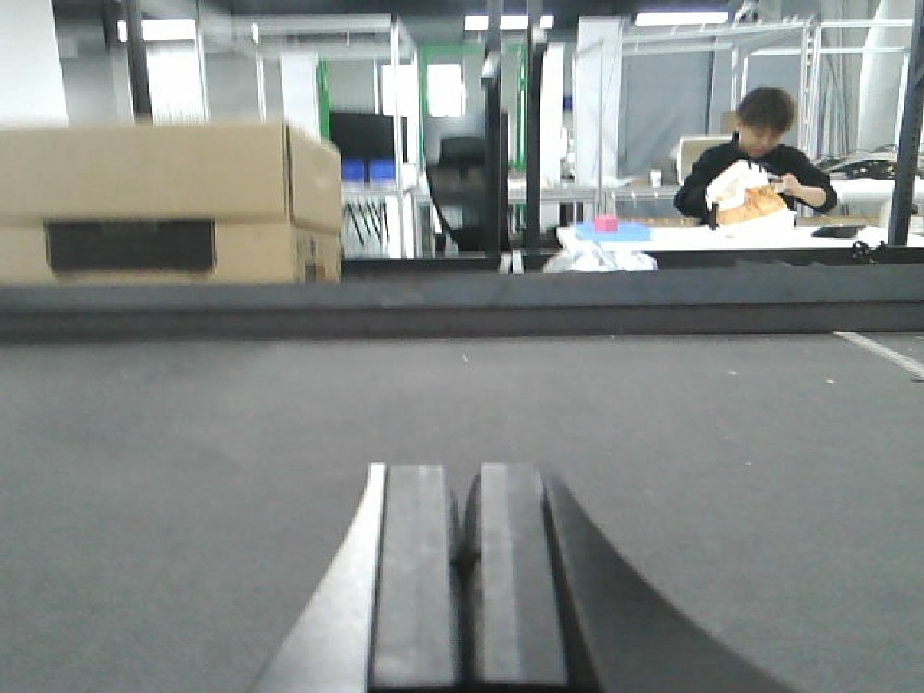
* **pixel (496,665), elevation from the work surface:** 193 millimeters.
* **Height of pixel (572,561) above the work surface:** 196 millimeters.
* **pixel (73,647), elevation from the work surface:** 0 millimeters.
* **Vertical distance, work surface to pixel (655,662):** 197 millimeters.
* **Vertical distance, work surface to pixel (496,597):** 195 millimeters.
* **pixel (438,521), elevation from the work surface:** 198 millimeters.
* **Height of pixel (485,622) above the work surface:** 194 millimeters.
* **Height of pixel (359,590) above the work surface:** 195 millimeters.
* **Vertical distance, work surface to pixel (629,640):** 197 millimeters.
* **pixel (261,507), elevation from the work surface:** 0 millimeters.
